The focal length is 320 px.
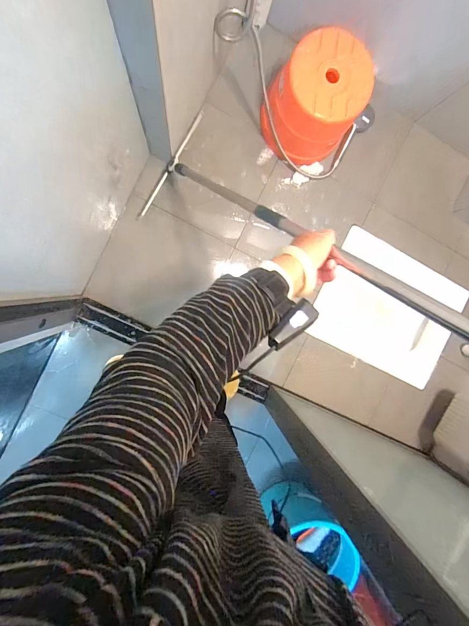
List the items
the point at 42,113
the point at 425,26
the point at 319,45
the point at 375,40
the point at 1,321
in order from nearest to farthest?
1. the point at 42,113
2. the point at 1,321
3. the point at 319,45
4. the point at 425,26
5. the point at 375,40

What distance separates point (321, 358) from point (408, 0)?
1.171 meters

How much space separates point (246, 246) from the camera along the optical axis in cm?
113.9

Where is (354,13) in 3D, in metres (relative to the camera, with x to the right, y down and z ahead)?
(0.414, -1.028, 1.107)

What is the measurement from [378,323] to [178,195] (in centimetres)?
109.7

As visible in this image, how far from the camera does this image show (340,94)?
90.7 centimetres

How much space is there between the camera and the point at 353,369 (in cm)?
123.8

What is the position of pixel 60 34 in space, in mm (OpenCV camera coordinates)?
(-240, -386, 446)

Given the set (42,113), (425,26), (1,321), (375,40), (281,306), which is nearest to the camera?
(281,306)

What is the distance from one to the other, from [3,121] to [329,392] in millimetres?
1198

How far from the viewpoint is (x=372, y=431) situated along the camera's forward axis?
1197 millimetres

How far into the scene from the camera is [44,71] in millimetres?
455

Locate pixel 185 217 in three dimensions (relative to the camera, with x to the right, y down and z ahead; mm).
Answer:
(-167, -324, 1094)

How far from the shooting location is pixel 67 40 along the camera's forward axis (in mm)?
465

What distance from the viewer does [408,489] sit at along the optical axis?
3.402 ft

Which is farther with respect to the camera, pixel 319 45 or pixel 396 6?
pixel 396 6

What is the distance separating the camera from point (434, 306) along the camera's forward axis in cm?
34.6

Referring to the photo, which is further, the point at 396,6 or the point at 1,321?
the point at 396,6

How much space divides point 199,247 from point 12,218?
24.48 inches

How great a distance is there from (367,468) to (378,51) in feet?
4.706

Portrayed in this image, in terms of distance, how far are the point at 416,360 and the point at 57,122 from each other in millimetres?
1470

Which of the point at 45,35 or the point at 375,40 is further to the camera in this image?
the point at 375,40

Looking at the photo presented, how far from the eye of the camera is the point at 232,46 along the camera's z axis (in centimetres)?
102.8
